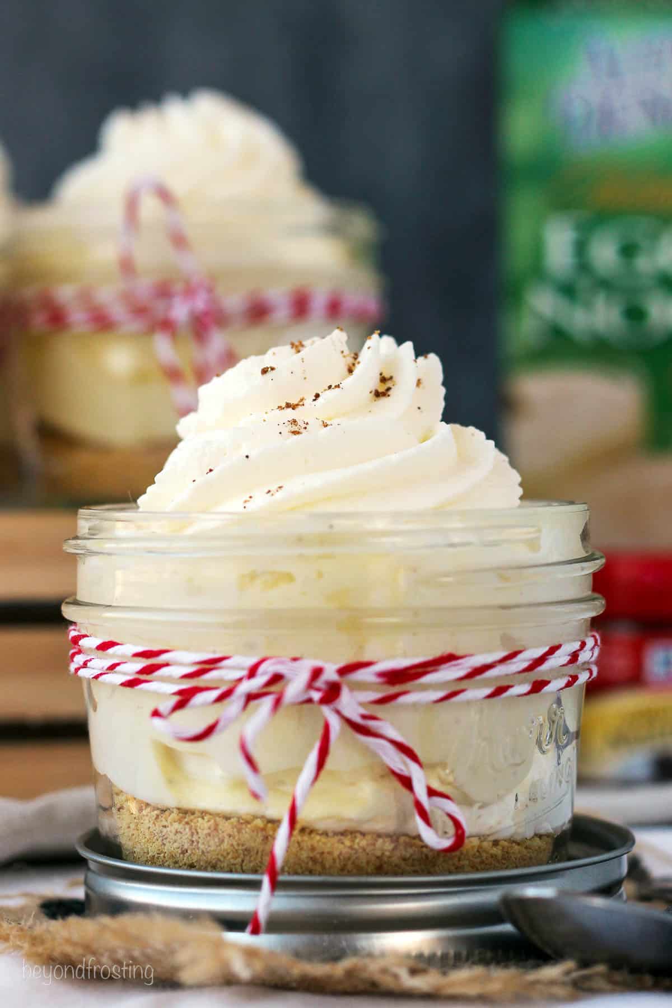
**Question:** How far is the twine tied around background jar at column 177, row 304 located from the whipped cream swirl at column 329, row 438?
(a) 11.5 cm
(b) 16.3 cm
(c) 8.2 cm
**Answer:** (b) 16.3 cm

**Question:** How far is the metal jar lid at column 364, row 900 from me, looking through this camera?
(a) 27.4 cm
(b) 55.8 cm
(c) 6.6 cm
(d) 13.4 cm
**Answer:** (a) 27.4 cm

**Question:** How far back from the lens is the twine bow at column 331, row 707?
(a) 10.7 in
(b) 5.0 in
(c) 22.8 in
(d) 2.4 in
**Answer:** (a) 10.7 in

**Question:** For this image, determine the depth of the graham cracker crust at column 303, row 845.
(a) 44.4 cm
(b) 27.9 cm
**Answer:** (b) 27.9 cm

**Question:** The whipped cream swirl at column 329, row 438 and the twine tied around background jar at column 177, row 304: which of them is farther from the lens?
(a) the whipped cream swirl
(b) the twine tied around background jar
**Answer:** (b) the twine tied around background jar

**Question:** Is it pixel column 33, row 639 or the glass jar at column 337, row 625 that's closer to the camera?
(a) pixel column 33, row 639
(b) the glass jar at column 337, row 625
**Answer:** (b) the glass jar at column 337, row 625

